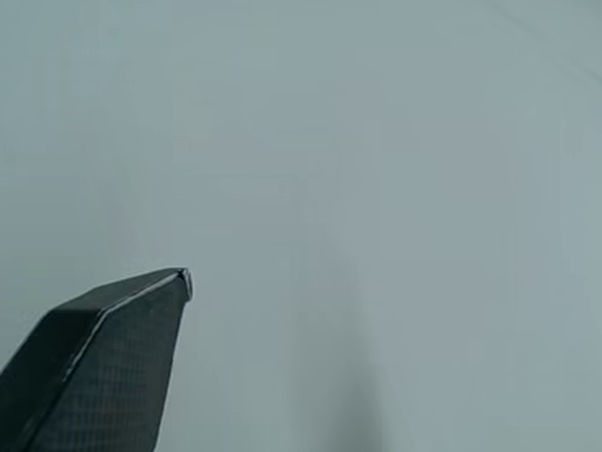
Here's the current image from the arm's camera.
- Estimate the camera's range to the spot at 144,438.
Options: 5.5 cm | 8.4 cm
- 8.4 cm
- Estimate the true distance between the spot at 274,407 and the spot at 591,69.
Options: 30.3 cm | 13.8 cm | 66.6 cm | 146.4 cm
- 30.3 cm
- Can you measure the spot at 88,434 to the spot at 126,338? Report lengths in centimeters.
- 1.4 cm
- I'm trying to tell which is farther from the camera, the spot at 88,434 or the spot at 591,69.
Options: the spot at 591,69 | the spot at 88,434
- the spot at 591,69
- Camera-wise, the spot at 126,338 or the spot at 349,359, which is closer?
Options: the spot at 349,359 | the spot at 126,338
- the spot at 126,338
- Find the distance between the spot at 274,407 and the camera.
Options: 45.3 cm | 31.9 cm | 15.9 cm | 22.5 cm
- 15.9 cm
